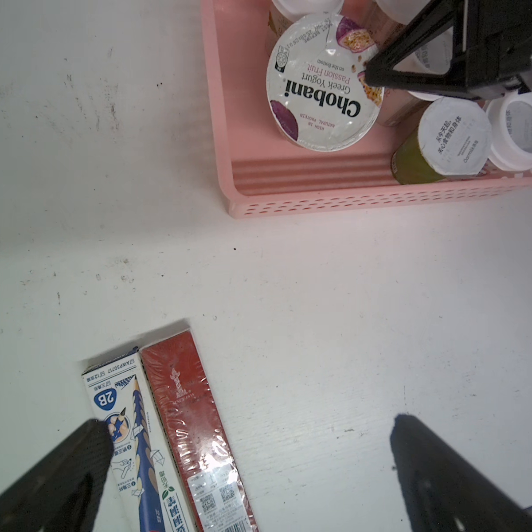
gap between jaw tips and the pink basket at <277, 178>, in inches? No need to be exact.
10
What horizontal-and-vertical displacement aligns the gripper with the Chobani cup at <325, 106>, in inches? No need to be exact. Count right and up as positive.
[+2, +3]
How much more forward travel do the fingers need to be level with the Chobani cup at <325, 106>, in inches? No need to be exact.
8
